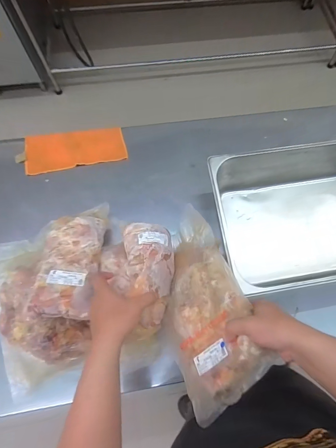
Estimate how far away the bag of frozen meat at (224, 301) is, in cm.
54.9
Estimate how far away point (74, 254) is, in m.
0.617
